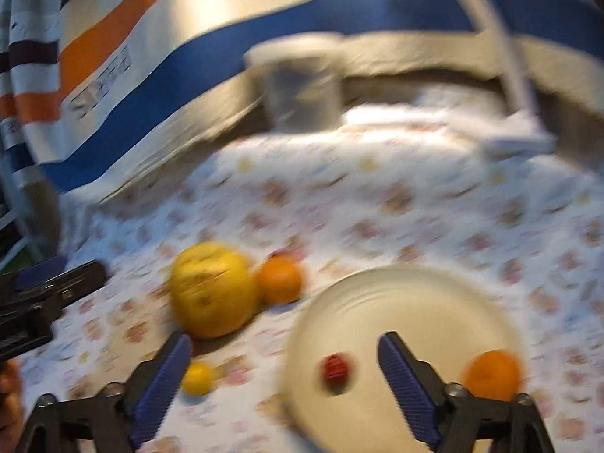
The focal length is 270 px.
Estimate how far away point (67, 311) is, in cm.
30.7
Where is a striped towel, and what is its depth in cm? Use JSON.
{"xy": [120, 67], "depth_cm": 22.1}
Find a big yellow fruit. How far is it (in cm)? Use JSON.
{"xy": [213, 284], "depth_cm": 21.1}
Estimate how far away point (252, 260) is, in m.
0.337
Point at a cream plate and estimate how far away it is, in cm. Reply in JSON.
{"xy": [446, 322], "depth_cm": 20.5}
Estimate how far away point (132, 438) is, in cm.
5.3
